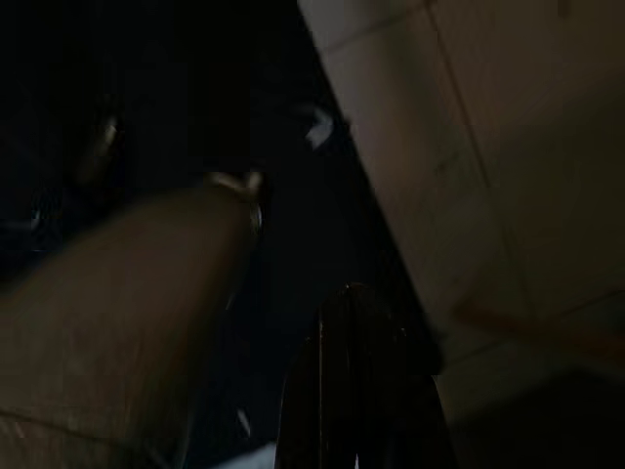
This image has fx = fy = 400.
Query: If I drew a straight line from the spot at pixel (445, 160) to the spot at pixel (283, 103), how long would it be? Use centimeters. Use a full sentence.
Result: The spot at pixel (445, 160) and the spot at pixel (283, 103) sit about 27 cm from each other.
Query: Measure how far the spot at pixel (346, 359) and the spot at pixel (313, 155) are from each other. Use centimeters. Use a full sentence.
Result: The spot at pixel (346, 359) and the spot at pixel (313, 155) are 55 cm apart.
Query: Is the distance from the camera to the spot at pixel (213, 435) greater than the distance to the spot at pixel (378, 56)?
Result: Yes.
